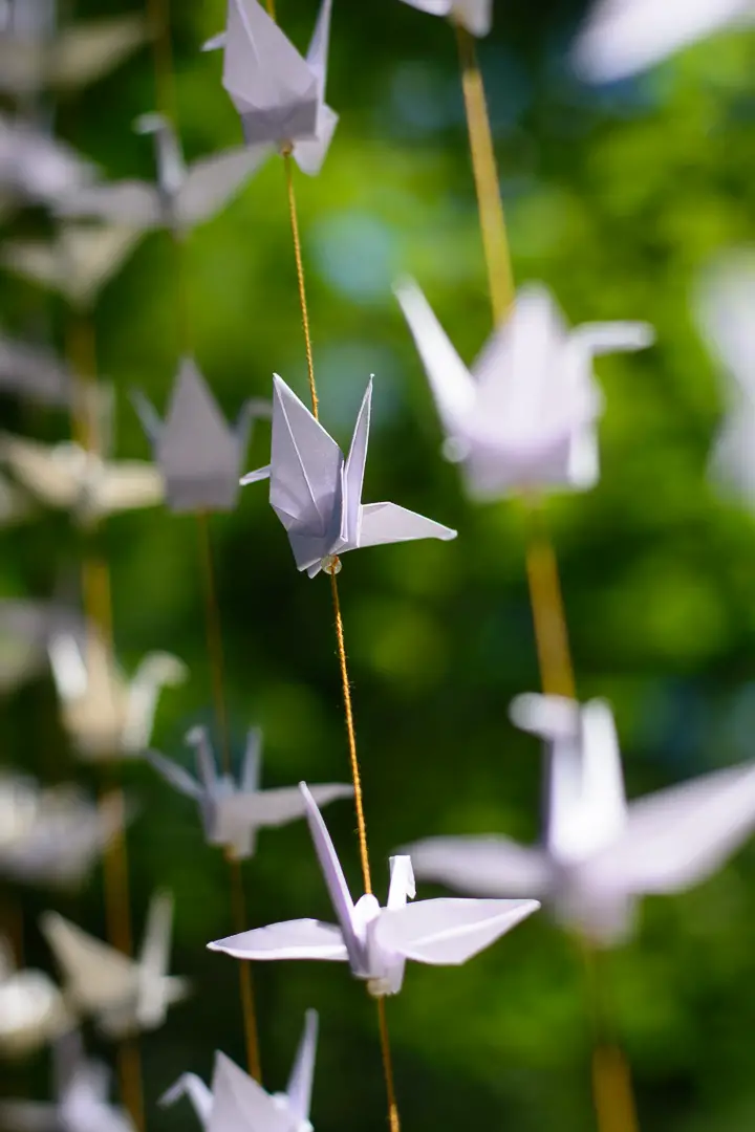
From where the picture was taken, the folded paper at <380, 924> is about 16.0 in away.
The estimated distance from the folded paper at <380, 924> to the spot at <296, 933> is 0.9 in.
The spot at <712, 795> and the spot at <449, 924> sit about 2.8 in from each other.
In camera coordinates, the spot at <712, 795> has a depth of 15.5 in.
The spot at <449, 924> sits 15.8 in from the camera.
The depth of the spot at <296, 933> is 16.4 in.
The camera depth at the spot at <559, 756> is 17.7 in.
